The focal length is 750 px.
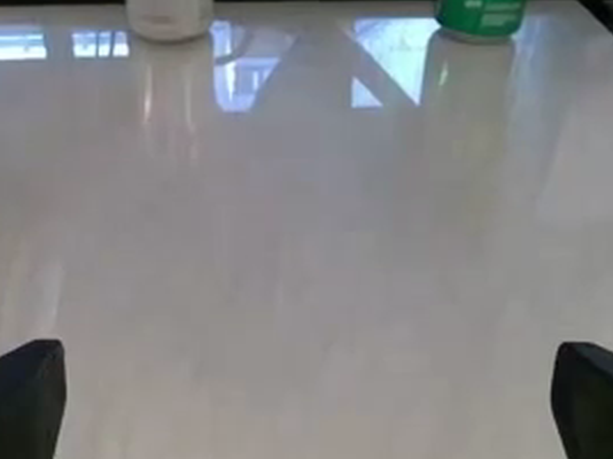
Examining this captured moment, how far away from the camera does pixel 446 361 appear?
314 mm

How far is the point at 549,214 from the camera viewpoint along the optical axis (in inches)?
15.96

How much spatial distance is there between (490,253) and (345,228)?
0.071 m

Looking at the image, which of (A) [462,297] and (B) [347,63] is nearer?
(A) [462,297]

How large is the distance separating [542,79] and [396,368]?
30.2cm

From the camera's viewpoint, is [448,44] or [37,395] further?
[448,44]

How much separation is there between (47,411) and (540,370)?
257 millimetres

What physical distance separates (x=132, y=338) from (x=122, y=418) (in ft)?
0.140

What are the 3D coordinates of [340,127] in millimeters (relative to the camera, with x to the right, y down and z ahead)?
(19, -62, 464)

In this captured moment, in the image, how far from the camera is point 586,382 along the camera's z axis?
10.0 cm

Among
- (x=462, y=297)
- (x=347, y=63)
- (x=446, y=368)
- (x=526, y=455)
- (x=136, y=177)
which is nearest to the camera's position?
(x=526, y=455)

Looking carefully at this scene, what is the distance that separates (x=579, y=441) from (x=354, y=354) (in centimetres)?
21.4

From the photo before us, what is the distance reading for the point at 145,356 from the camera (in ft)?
0.991

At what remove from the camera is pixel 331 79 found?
0.515 meters

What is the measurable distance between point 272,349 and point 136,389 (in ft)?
0.194

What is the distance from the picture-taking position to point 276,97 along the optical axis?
0.489m

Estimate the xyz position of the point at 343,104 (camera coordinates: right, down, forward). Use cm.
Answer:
(2.2, -8.0, 48.9)

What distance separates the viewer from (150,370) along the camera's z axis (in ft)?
0.973

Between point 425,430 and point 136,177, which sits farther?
point 136,177

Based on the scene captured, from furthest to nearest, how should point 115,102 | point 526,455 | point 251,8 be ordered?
1. point 251,8
2. point 115,102
3. point 526,455

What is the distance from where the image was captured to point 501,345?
0.325 meters

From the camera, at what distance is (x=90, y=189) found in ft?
1.297

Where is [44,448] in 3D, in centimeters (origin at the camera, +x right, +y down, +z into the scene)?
(-3.5, 2.9, 9.5)
